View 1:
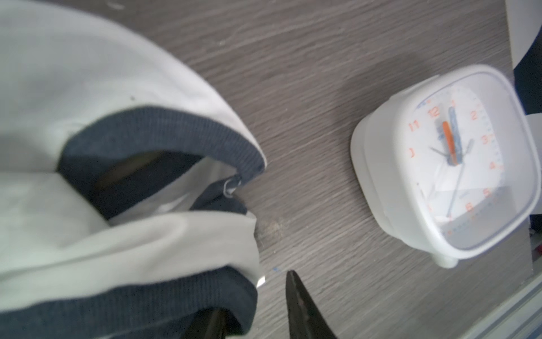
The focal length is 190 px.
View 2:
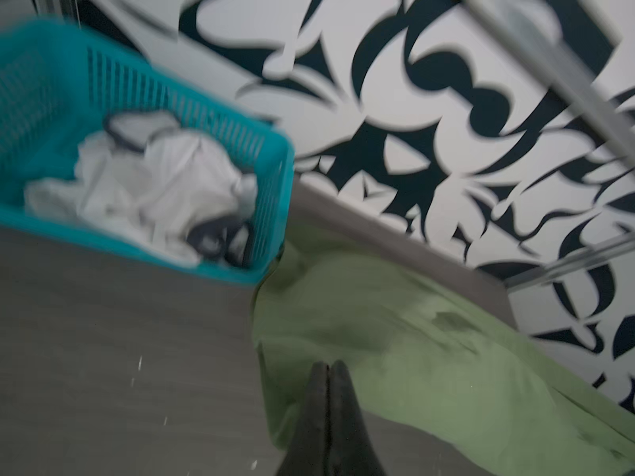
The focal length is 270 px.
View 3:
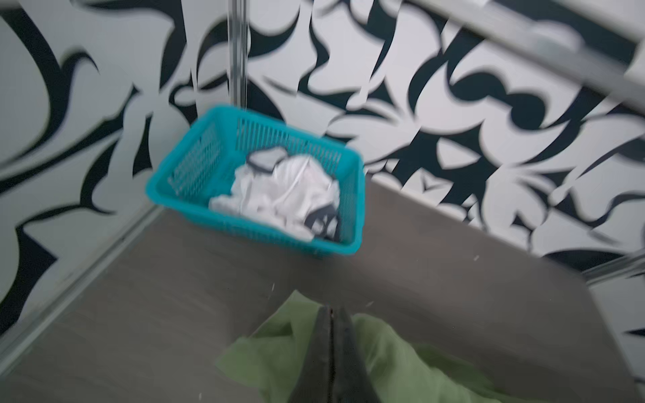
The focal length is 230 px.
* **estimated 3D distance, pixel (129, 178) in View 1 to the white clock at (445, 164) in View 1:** 171 mm.
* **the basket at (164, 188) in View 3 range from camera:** 359 mm.
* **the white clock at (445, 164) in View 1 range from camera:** 107 mm.
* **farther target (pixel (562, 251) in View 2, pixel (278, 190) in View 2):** Pixel (562, 251) in View 2.
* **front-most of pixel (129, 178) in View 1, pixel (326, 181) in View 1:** Pixel (129, 178) in View 1.
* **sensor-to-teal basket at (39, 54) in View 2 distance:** 344 mm.
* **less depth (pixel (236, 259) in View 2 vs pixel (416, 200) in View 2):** Pixel (236, 259) in View 2.
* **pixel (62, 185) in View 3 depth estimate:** 321 mm.
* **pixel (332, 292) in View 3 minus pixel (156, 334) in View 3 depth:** 110 mm.
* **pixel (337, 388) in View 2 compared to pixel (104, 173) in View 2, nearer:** Pixel (337, 388) in View 2.
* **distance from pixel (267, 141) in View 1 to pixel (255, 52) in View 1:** 48 mm.
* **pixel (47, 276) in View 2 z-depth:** 316 mm.
